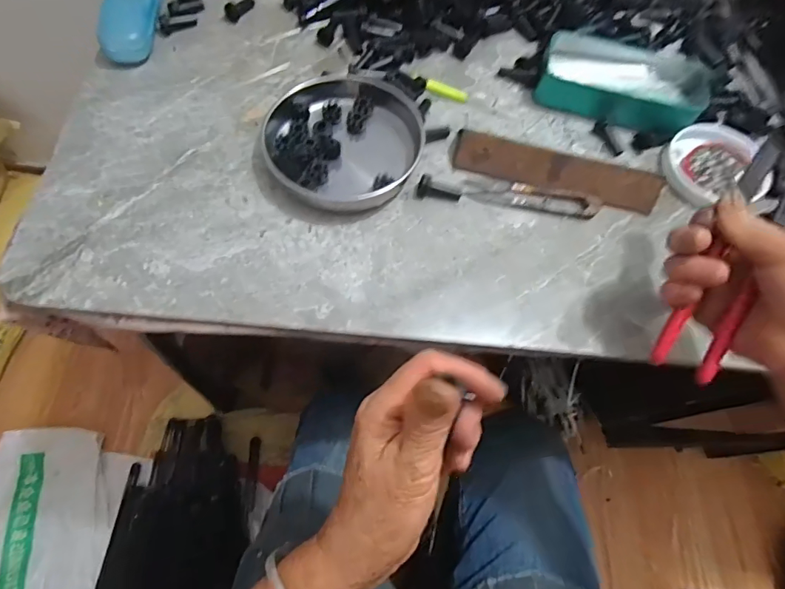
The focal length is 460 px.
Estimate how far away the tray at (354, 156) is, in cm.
41.0
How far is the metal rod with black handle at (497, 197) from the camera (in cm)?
40.3
